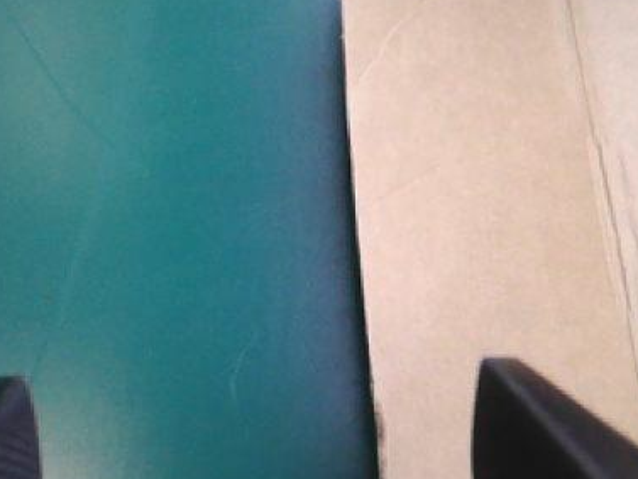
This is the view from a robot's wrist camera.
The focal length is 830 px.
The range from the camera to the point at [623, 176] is 322 millimeters.
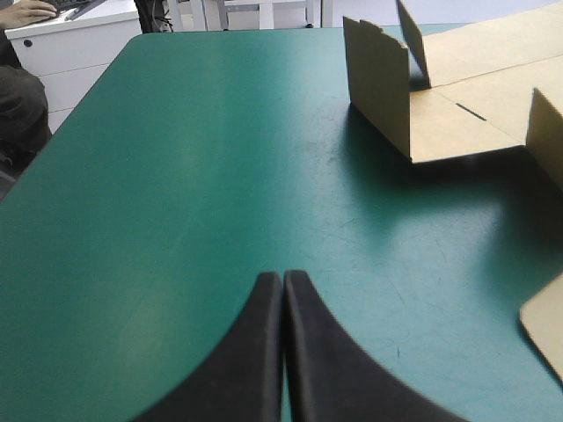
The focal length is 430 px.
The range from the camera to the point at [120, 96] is 578 millimeters.
